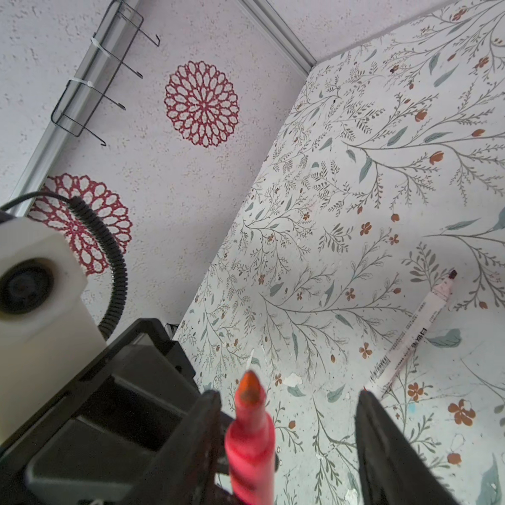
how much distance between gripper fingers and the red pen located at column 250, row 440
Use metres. It's 0.018 m.
